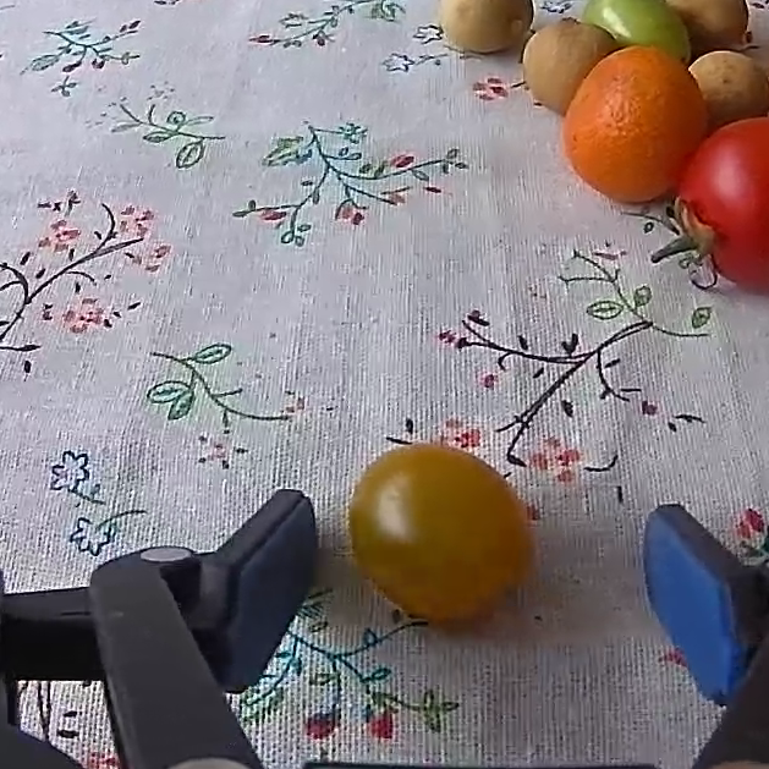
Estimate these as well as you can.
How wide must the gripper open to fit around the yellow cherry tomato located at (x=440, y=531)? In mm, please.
Best guess: 31 millimetres.
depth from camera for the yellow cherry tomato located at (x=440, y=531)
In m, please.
Roughly 0.138 metres from the viewpoint.
